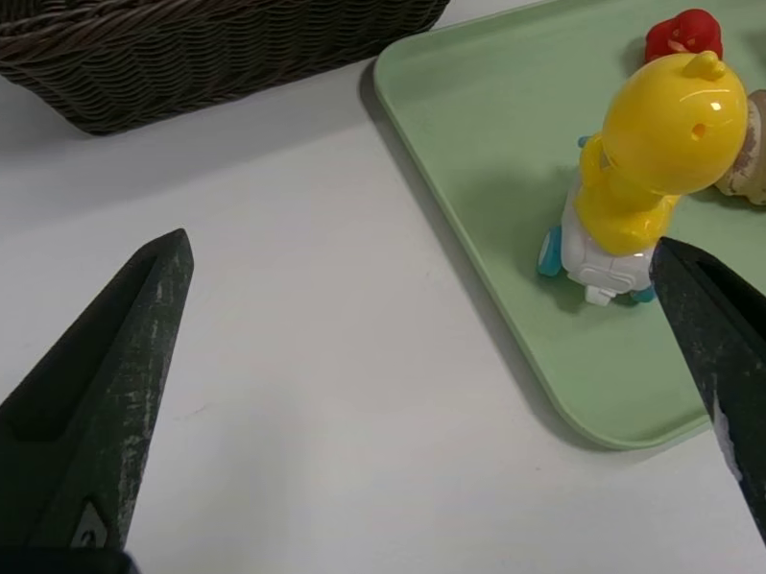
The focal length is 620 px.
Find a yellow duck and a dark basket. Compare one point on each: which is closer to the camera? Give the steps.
Yellow duck: pixel (660, 155), depth ≈ 22.8 cm
Dark basket: pixel (144, 20), depth ≈ 25.9 cm
Comparison: 22.8 < 25.9
Closer: yellow duck
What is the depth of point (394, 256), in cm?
31.8
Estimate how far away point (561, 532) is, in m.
0.256
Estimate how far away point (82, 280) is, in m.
0.305
